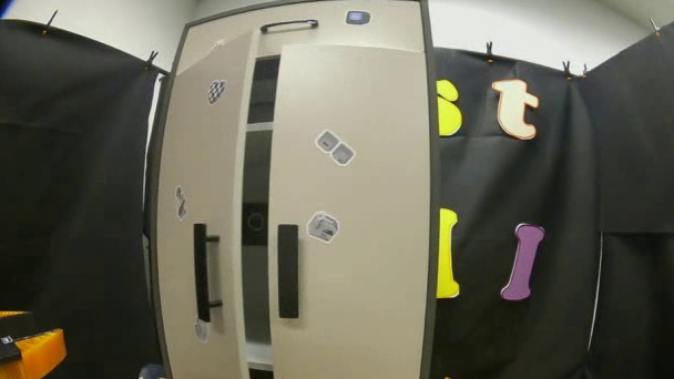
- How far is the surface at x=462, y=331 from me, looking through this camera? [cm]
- It's 94.3 cm away.
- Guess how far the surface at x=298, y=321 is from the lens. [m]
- It's about 0.465 m away.
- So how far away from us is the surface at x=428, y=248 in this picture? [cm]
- I'd estimate 47.4 cm.
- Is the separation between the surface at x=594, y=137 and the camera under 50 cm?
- No.
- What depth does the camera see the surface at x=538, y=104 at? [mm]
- About 1017 mm from the camera.
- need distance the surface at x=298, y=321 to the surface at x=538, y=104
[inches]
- Approximately 44.7 in.
